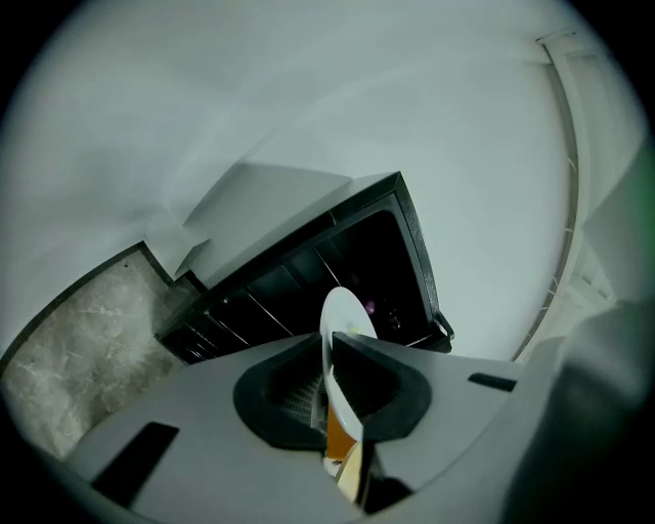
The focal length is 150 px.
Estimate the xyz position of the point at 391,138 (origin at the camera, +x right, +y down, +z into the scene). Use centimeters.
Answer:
(20.7, -38.2, 39.6)

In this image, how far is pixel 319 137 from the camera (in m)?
0.406

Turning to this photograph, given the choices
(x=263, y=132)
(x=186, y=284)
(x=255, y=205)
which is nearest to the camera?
(x=263, y=132)

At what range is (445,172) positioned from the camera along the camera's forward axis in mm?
432

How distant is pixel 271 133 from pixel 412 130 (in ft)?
1.488

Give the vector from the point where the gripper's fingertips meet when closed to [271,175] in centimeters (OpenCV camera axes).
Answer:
(-19.1, -33.5, 35.9)

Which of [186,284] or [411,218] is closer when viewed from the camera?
[411,218]

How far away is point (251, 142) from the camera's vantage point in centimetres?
38.3

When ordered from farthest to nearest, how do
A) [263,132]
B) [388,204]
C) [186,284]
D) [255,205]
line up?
[186,284], [255,205], [263,132], [388,204]

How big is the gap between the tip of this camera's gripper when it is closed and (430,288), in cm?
23.1

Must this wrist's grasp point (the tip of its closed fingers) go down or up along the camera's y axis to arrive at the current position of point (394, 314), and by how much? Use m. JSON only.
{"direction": "down", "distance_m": 0.086}

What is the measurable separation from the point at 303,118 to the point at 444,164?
0.501m

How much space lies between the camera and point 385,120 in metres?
0.367

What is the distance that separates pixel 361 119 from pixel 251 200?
459mm

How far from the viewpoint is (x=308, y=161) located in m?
0.445

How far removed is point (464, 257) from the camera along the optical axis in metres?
0.583

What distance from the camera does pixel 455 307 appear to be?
73.3cm

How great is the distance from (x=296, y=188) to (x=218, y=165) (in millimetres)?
280

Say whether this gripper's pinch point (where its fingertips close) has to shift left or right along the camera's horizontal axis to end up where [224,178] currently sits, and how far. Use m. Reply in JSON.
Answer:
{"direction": "left", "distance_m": 0.376}

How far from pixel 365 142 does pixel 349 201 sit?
0.372 meters

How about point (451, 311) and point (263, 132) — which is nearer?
point (263, 132)

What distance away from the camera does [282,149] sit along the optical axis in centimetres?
42.6

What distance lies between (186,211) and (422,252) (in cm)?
77.5

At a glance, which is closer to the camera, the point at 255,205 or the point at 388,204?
the point at 388,204

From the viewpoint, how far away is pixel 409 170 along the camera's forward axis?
1.451ft

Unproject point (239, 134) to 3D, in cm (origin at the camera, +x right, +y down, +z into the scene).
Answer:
(-26.5, -38.4, 36.2)

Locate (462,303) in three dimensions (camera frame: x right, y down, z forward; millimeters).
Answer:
(798, 262, 718)
